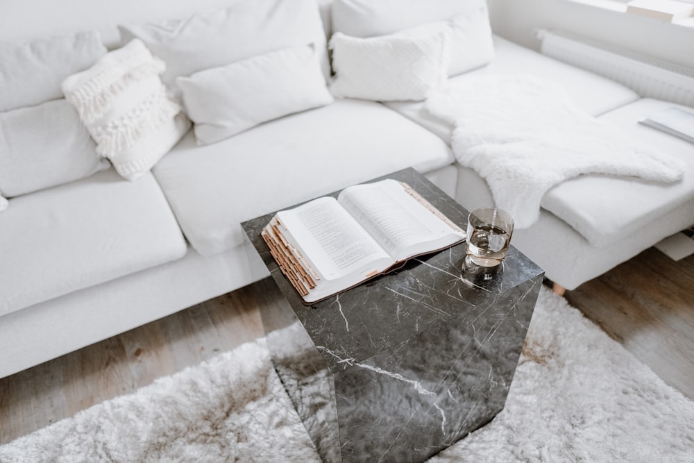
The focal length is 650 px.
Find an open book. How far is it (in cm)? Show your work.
Pixel: (355, 236)
Opposite edges: (273, 255), (447, 218)
Size in pixels = √((447 - 273)² + (255 - 218)²) = 178 px
True size ≈ 34.1 cm
Distance from the camera = focal length · true size / size in pixels = 650 · 34.1 / 178 = 124.5 cm
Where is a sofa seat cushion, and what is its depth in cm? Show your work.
Pixel: (289, 166)
Opposite edges: (170, 199), (430, 132)
Size in pixels = √((430 - 170)² + (199 - 132)²) = 268 px
True size ≈ 68.7 cm
Distance from the camera = focal length · true size / size in pixels = 650 · 68.7 / 268 = 166.6 cm
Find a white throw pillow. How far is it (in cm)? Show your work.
Pixel: (252, 92)
Opposite edges: (186, 110), (322, 73)
Size in pixels = √((322 - 186)² + (110 - 73)²) = 141 px
True size ≈ 38.4 cm
Distance from the camera = focal length · true size / size in pixels = 650 · 38.4 / 141 = 177.0 cm
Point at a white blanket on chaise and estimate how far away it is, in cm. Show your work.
Pixel: (538, 141)
Opposite edges: (425, 106), (679, 177)
Size in pixels = √((679 - 425)² + (177 - 106)²) = 264 px
True size ≈ 68.9 cm
Distance from the camera = focal length · true size / size in pixels = 650 · 68.9 / 264 = 169.6 cm
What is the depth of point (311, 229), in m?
1.272
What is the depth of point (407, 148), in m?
1.714
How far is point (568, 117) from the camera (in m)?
1.798
